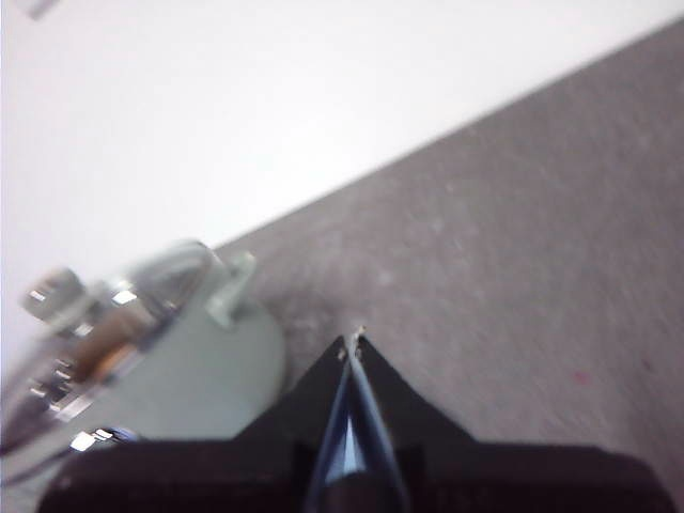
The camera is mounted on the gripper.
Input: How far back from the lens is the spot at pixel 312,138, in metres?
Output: 0.784 m
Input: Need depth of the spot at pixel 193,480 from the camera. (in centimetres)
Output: 5.2 cm
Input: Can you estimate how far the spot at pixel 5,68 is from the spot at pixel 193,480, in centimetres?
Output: 95.7 cm
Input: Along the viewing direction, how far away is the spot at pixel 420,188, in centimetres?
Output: 64.9 cm
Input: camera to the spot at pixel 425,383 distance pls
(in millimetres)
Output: 359 mm
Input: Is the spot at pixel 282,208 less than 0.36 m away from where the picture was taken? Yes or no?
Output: no
